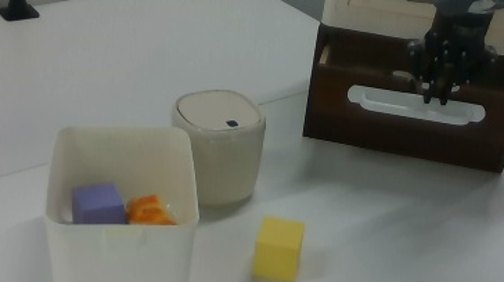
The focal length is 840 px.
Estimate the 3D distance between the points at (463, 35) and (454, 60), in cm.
6.6
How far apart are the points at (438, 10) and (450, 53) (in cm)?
7.0
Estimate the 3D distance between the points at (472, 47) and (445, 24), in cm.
6.8
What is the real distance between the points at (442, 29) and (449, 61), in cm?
6.6
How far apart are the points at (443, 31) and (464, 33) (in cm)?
2.8
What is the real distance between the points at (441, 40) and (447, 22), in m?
0.043
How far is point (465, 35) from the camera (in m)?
1.130
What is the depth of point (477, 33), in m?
1.132
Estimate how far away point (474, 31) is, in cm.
112.7
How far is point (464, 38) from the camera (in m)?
1.133
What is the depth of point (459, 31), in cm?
112.8
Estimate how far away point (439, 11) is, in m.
1.142
